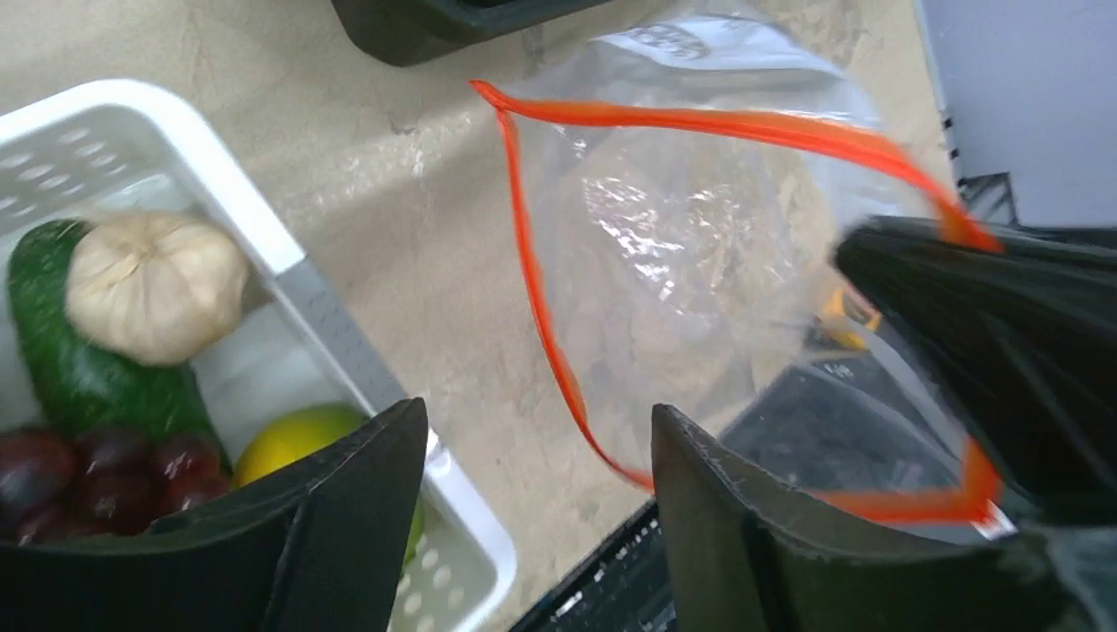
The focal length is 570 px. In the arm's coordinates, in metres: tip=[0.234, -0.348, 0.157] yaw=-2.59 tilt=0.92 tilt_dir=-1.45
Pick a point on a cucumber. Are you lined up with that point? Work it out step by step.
Cucumber: pixel (99, 389)
Spot straight below the gripper: (405, 361)
Gap right in the image ~ -0.109 m
Gap up in the image ~ 0.000 m
Image right, in the arm's axes = (cos(yaw), sin(yaw)) = (cos(-2.59), sin(-2.59)) = (-0.852, -0.524)
Image up, in the arm's axes = (-sin(yaw), cos(yaw)) = (0.524, -0.852)
Move = gap right * image right + gap up * image up = -0.109 * (-0.852, -0.524) + 0.000 * (0.524, -0.852) = (0.093, 0.057) m
Target = tip + move = (0.234, -0.348) + (0.093, 0.057) = (0.327, -0.291) m
Distance to move = sqrt(0.093**2 + 0.057**2) = 0.109 m
Lined up (within 0.02 m)? 0.109 >= 0.02, so no
